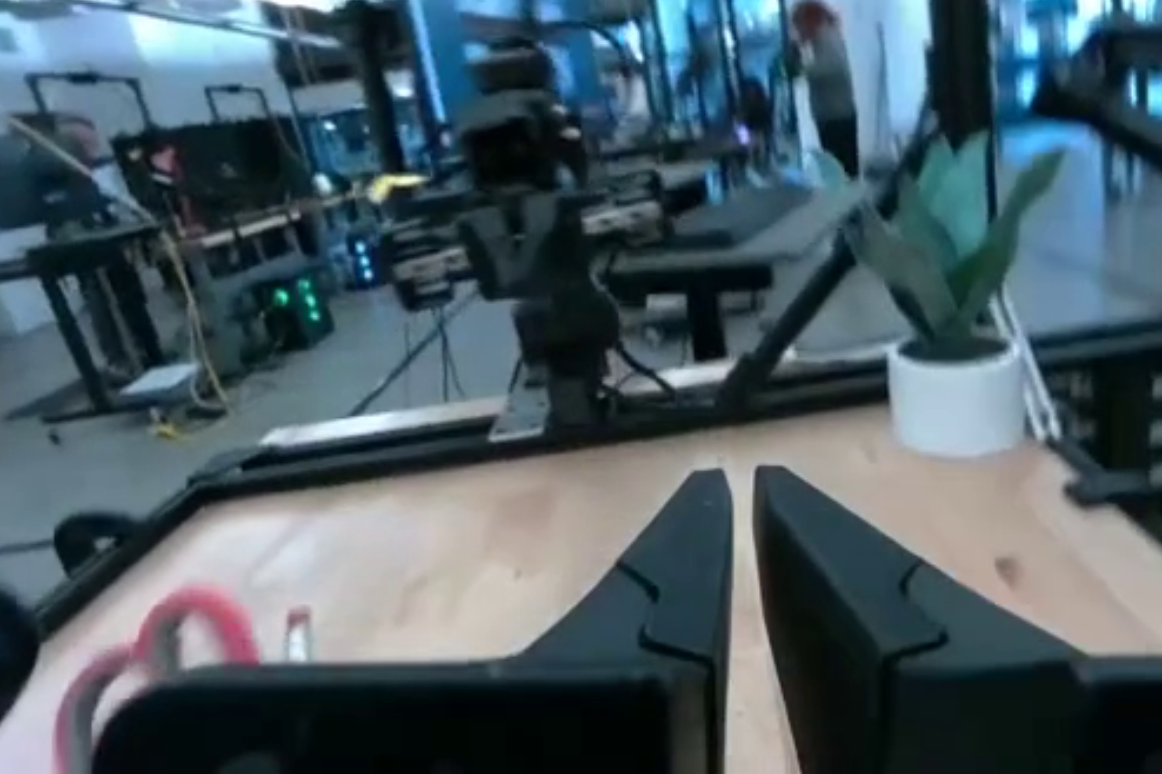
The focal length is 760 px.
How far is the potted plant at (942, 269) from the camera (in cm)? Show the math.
Physical size ≈ 23.7 cm
Edge pixels: (918, 451), (960, 145)
Apparent size = √((960 - 918)² + (451 - 145)²) = 309 px
Depth = focal length × physical size / apparent size = 760 × 23.7 / 309 = 58.3 cm
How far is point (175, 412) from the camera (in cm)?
364.8
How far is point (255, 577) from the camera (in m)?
0.56
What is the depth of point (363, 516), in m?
0.62
